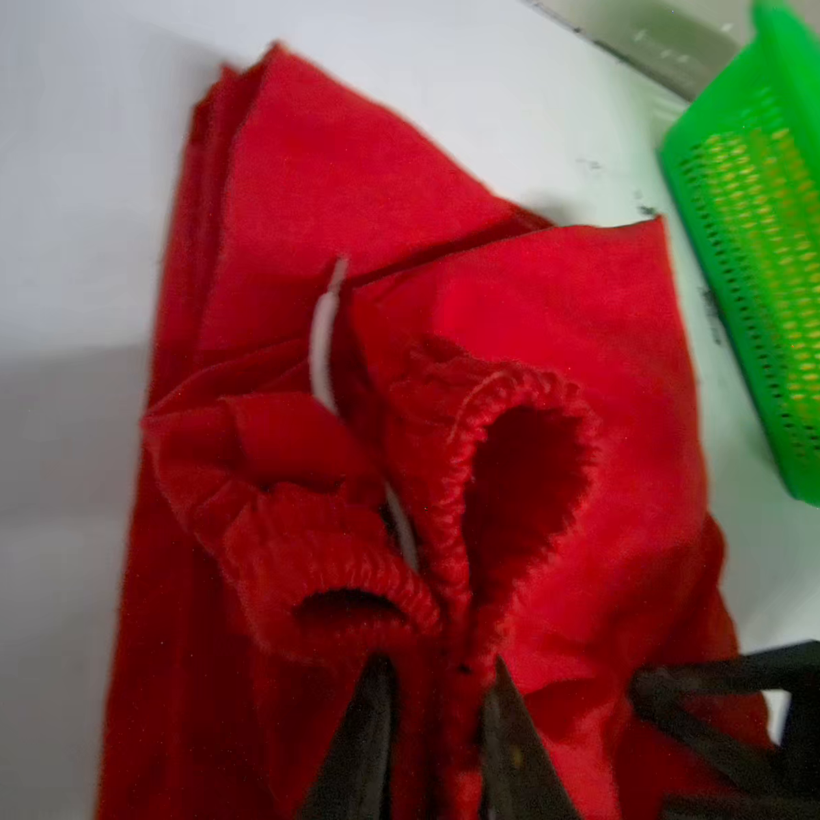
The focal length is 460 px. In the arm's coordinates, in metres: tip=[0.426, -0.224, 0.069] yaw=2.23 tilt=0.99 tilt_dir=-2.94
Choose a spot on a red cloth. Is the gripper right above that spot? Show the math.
Red cloth: pixel (567, 317)
Where the gripper would land: (426, 666)
Error right in the picture ≈ 0.077 m
Error up in the picture ≈ 0.109 m
Picture right, in the arm's axes = (cos(yaw), sin(yaw)) = (cos(2.23), sin(2.23)) = (-0.612, 0.790)
Picture up, in the arm's axes = (-sin(yaw), cos(yaw)) = (-0.790, -0.612)
Move = error right × picture right + error up × picture up = 0.077 × (-0.612, 0.790) + 0.109 × (-0.790, -0.612) = (-0.133, -0.006) m
Target = tip + move = (0.426, -0.224) + (-0.133, -0.006) = (0.293, -0.230) m
Distance to move = √((-0.133)² + (-0.006)²) = 0.133 m
Lined up (within 0.02 m)? 0.133 ≥ 0.02, so no
